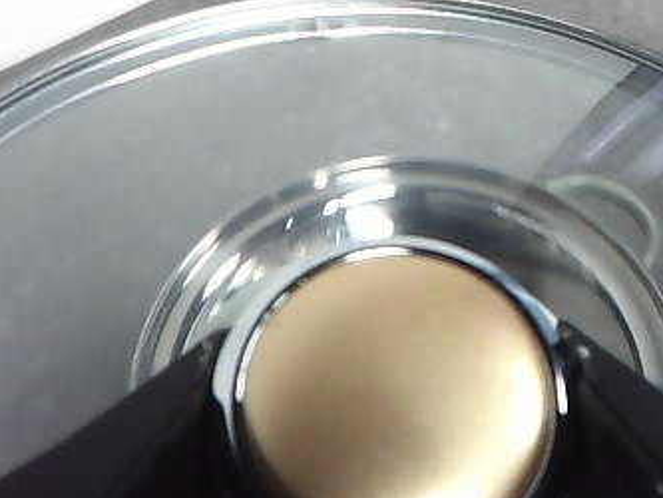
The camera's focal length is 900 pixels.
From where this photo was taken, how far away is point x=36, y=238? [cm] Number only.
20.3
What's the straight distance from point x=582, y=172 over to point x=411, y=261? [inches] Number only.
4.0
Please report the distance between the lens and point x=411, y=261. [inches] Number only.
4.6
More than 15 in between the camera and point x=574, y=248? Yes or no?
No.
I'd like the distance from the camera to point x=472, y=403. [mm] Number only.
106
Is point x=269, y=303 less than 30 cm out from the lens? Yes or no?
Yes.
